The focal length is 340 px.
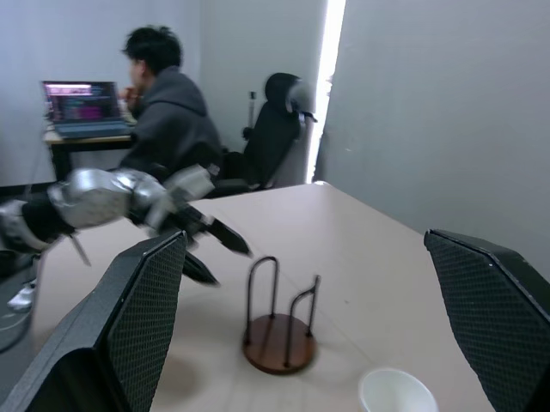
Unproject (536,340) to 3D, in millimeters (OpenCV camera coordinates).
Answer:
(50, 25, 63)

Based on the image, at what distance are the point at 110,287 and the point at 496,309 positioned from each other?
0.082m

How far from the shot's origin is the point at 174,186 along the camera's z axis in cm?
38.9

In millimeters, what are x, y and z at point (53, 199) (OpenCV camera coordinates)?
(-262, -9, 407)

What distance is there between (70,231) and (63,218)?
23mm

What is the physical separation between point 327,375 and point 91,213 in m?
0.355

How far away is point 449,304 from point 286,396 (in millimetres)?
367

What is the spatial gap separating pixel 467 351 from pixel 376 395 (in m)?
0.363

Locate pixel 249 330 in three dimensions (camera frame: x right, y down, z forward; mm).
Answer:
(-29, 172, 473)

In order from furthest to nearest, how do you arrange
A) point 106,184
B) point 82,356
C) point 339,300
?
point 339,300, point 106,184, point 82,356

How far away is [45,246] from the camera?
0.418 meters

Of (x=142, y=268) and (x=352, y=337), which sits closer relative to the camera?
(x=142, y=268)

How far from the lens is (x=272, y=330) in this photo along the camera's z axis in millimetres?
481

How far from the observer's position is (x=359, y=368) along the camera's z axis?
43.9 cm

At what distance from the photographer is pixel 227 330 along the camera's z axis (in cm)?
48.1

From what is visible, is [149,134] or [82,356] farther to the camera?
[149,134]

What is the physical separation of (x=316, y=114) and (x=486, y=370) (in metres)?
1.347

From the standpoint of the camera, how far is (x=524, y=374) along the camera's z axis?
65 millimetres

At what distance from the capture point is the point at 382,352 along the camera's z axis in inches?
18.30

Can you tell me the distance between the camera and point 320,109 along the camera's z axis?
4.362 ft

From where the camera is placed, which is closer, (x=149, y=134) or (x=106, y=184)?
(x=106, y=184)

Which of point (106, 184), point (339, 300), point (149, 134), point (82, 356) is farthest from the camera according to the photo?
point (149, 134)

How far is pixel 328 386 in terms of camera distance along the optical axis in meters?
0.413
